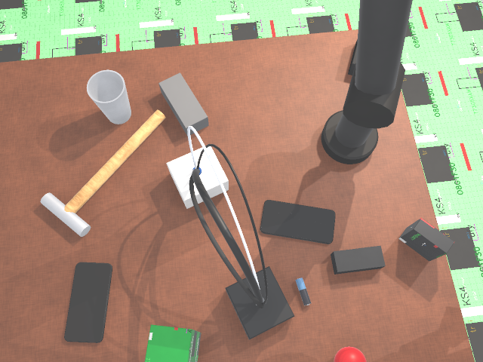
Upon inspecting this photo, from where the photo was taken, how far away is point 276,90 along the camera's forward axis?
1028mm

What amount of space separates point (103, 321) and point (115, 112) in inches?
16.03

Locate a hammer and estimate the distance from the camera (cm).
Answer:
[99,179], 92.6 cm

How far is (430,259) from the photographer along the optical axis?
0.894 metres

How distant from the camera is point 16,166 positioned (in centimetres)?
95.9

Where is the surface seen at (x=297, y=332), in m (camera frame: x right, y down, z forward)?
(0.104, 0.282, 0.856)

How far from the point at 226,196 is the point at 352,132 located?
298mm

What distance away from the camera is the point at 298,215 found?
92.4 cm

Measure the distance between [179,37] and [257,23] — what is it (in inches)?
13.69

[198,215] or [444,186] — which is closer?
[198,215]

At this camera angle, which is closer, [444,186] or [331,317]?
[331,317]

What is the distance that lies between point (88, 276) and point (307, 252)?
424 millimetres

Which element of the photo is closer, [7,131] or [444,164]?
[7,131]

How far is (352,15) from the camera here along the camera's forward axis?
6.694 ft

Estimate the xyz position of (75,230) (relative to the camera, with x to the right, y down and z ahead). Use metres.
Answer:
(-0.323, 0.096, 0.894)

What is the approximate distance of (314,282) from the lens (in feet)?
2.913

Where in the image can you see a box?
(426,240)

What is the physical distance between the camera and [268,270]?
85.6cm

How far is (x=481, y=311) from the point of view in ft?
5.318
